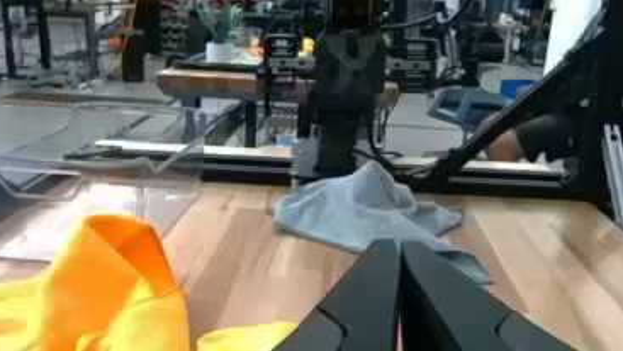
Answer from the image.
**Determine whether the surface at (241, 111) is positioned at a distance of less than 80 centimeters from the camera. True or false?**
False

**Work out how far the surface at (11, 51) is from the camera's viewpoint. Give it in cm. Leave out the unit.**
531

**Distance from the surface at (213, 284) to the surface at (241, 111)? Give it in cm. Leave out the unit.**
147

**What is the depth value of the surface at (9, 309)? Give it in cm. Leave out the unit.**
44

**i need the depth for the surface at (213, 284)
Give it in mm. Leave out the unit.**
511

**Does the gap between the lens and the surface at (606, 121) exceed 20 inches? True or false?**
True

